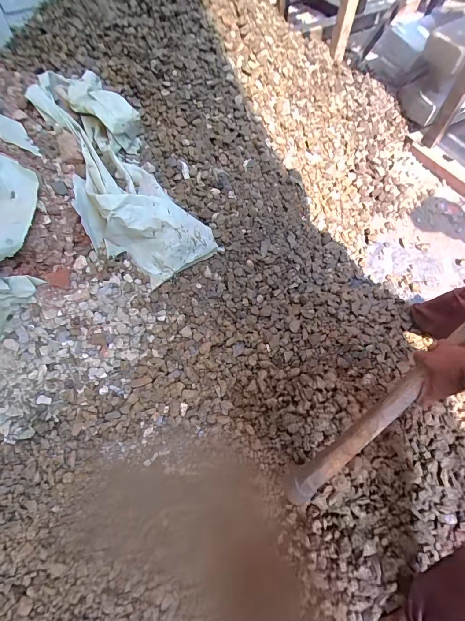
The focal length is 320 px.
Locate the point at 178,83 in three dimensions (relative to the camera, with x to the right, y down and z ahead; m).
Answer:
(-0.185, -0.777, 1.082)

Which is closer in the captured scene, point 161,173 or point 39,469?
point 39,469

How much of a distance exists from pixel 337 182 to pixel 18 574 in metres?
1.479

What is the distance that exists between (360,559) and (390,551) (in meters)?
0.070

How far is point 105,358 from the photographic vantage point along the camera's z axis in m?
0.854

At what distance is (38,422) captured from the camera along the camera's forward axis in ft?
2.535

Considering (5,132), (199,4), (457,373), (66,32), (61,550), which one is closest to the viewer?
(457,373)

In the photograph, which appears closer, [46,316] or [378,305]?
[46,316]

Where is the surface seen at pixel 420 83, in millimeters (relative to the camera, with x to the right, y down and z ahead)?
(887, -1070, 1486)

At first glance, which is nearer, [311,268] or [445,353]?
[445,353]

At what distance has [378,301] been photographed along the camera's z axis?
41.42 inches

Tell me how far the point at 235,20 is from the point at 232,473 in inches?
55.42

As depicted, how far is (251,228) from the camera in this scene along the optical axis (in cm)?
102.0

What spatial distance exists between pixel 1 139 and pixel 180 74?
24.14 inches

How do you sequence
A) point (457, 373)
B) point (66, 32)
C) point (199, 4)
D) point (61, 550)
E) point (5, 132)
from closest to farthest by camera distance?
point (457, 373) → point (61, 550) → point (5, 132) → point (199, 4) → point (66, 32)

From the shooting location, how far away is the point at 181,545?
2.470 ft

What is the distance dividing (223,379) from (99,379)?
1.109 ft

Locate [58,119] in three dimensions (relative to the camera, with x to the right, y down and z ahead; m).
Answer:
(-0.520, -0.571, 0.944)

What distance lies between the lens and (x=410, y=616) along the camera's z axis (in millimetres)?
643

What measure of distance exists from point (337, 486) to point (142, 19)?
1.530 m

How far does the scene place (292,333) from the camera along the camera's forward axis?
93.6 centimetres

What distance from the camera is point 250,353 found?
0.914 meters

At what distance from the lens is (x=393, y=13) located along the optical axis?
150.8cm
